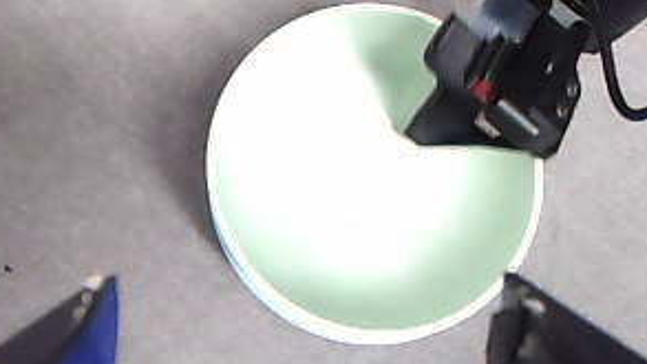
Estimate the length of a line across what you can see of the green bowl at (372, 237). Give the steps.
Physical size ≈ 14.9 cm
Opposite edges: (260, 43), (463, 318)
Size in the image = √((463 − 260)² + (318 − 43)²) = 342 px
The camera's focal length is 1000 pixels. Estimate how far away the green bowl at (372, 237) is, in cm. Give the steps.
Depth = focal length × physical size / size in the image = 1000 × 14.9 / 342 = 43.6 cm
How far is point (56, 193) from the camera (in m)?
0.47
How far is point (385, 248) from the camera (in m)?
0.46
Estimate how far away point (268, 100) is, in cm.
46.4
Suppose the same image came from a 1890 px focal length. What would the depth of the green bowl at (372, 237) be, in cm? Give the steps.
Depth = focal length × physical size / size in the image = 1890 × 14.9 / 342 = 82.3 cm
